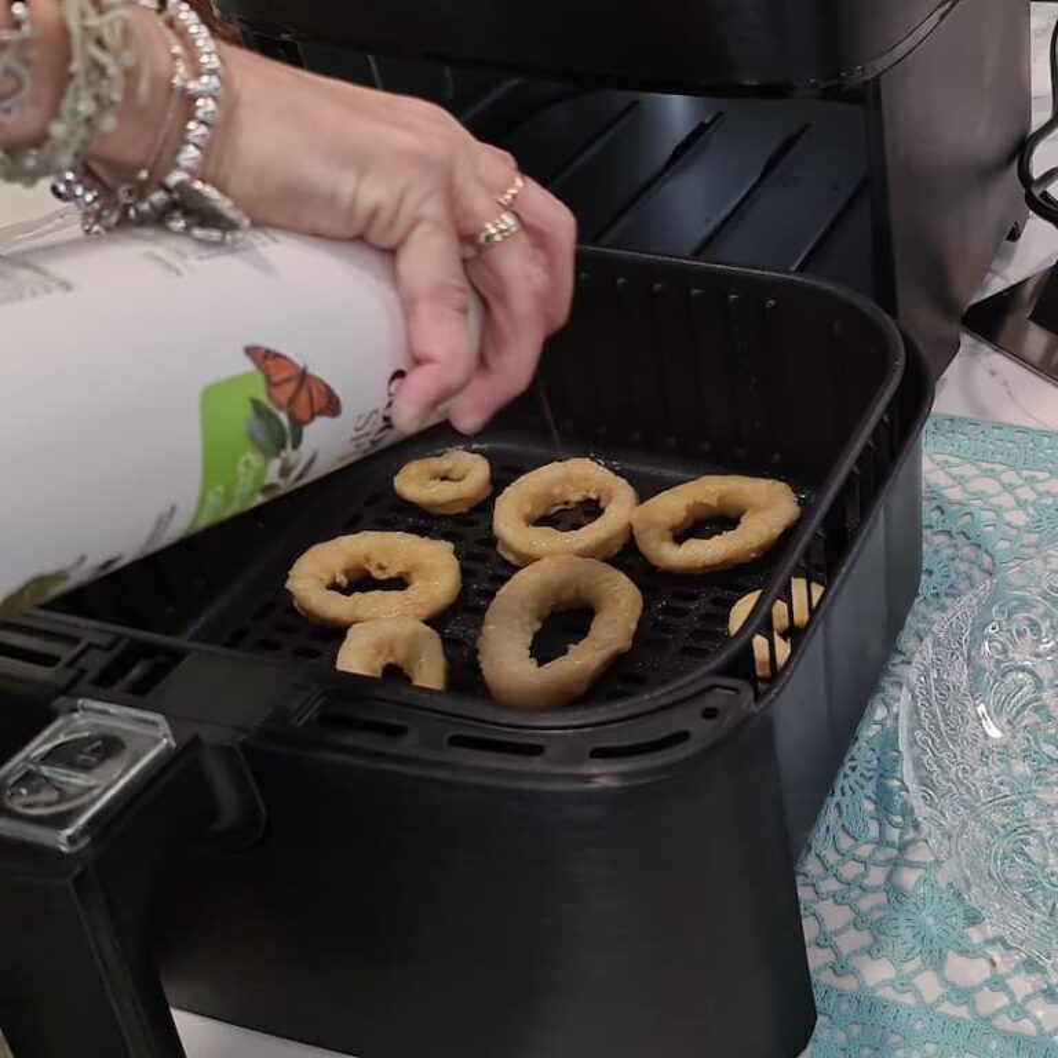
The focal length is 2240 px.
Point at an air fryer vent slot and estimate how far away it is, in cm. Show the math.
Location: (639, 747)
Endpoints: (590, 755), (689, 737)
Apparent span = √((689 − 590)² + (755 − 737)²) = 101 px
True span ≈ 2.5 cm
Depth = focal length × true span / apparent span = 2240 × 2.5 / 101 = 55.4 cm
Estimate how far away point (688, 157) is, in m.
0.921
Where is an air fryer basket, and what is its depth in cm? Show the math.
Location: (631, 416)
Endpoints: (66, 609), (900, 368)
Apparent span = √((900 − 66)² + (609 − 368)²) = 868 px
True span ≈ 31.1 cm
Depth = focal length × true span / apparent span = 2240 × 31.1 / 868 = 80.3 cm
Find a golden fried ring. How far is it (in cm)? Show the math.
Location: (379, 565)
Endpoints: (287, 584), (459, 572)
Apparent span = √((459 − 287)² + (584 − 572)²) = 172 px
True span ≈ 6.1 cm
Depth = focal length × true span / apparent span = 2240 × 6.1 / 172 = 79.4 cm
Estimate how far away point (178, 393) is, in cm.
52.2
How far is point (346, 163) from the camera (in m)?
0.548
